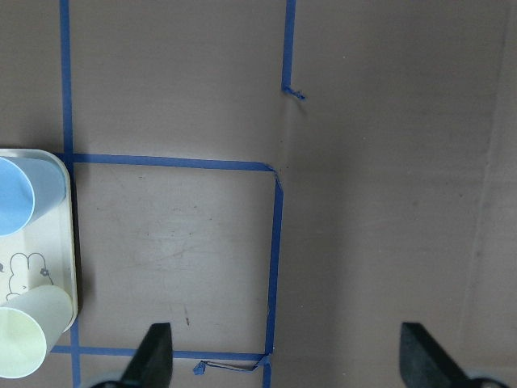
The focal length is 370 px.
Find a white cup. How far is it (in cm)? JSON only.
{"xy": [35, 318], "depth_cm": 37.2}
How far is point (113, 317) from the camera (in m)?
0.46
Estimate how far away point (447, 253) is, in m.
0.45
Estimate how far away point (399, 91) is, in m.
0.42
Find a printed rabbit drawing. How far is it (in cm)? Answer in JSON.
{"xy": [29, 272], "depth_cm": 44.9}
